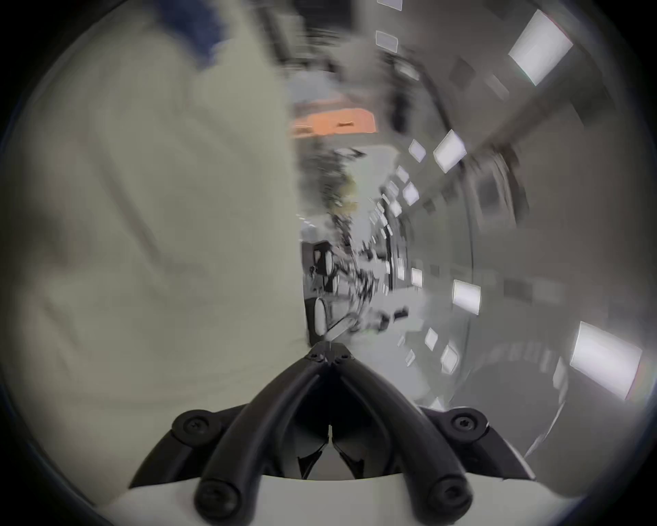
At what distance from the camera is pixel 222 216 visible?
0.341 meters

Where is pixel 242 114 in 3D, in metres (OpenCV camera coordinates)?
(-0.216, -0.375, 0.366)

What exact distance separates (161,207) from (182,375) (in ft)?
0.810

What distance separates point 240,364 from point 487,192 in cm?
400.2

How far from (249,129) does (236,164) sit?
13.8cm

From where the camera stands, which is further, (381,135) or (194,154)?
(381,135)

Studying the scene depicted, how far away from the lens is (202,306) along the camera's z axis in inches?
11.09

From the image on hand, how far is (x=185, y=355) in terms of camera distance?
227mm

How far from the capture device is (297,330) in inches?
39.53

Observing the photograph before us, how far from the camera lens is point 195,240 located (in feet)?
0.872

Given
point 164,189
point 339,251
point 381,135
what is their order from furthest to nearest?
point 381,135
point 339,251
point 164,189

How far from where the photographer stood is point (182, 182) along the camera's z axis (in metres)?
0.226

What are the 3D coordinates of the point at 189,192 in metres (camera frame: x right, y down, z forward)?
(-0.218, -0.111, 0.242)

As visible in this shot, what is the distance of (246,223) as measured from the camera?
1.466 feet

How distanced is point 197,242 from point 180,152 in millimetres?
149

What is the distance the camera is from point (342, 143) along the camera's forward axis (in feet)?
22.388

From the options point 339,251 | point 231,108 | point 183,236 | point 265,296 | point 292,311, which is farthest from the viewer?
point 339,251

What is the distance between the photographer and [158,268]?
194 mm

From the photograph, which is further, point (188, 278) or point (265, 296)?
point (265, 296)

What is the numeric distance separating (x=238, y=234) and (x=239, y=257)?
0.052 metres

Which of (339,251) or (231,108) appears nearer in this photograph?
(231,108)

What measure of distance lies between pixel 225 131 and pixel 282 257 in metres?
0.520

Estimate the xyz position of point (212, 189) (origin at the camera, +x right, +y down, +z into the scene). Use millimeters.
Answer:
(-213, -135, 301)
